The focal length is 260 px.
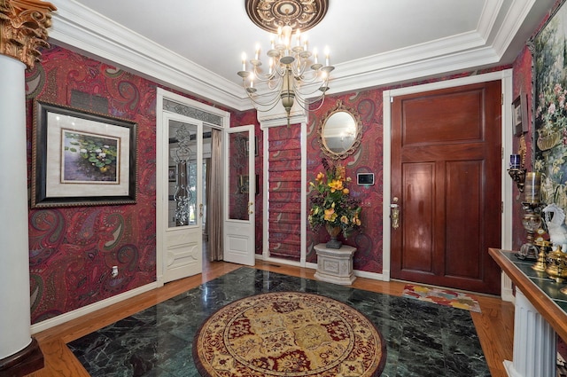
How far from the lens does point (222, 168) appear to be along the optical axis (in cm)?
462

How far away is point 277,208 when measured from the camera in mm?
4445

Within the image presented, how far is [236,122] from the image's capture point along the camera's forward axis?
4.76m

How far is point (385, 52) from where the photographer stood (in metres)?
3.21

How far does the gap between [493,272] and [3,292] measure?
453 centimetres

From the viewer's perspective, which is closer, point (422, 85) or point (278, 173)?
point (422, 85)

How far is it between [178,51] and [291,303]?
3.24 metres

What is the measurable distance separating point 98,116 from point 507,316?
4.68m

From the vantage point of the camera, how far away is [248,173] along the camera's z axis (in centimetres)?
444

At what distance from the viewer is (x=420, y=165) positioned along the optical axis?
133 inches

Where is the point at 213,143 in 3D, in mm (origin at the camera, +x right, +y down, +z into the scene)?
(-1229, -799, 4598)

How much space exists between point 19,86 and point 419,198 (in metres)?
4.05

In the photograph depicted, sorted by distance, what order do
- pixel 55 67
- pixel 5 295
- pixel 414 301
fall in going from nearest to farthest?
pixel 5 295 < pixel 55 67 < pixel 414 301

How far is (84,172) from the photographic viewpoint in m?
2.69

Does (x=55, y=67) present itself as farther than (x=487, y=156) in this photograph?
No

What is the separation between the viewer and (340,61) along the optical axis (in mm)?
3422

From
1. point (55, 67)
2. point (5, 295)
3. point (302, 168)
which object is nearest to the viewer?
point (5, 295)

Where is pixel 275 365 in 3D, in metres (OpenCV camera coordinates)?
(-0.06, 1.27, 1.87)

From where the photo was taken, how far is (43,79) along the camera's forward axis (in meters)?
2.39

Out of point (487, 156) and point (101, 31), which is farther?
point (487, 156)

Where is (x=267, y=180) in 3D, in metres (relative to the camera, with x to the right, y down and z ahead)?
(-0.28, -0.14, 4.49)

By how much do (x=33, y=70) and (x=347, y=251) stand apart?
3.82 meters

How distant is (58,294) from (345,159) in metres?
3.65
